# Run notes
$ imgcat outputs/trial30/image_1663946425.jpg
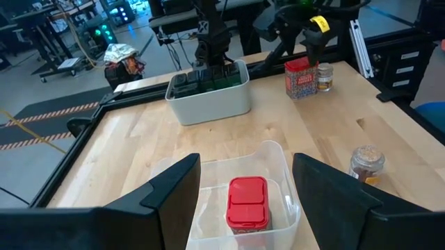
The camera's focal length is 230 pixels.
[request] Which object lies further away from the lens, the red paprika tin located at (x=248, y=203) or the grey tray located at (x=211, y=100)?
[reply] The grey tray.
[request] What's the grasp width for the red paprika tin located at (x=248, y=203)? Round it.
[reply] 5 centimeters.
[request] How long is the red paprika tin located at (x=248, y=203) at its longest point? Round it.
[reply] 7 centimeters.
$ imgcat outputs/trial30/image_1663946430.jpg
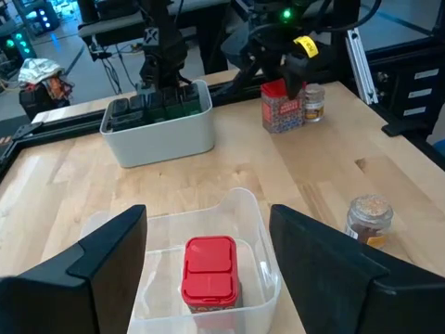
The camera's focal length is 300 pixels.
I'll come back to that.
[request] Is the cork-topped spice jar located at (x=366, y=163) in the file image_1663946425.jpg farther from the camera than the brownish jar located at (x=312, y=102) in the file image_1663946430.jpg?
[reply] No.
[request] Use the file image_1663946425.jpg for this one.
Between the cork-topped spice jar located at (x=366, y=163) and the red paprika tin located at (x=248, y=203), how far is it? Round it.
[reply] 18 centimeters.
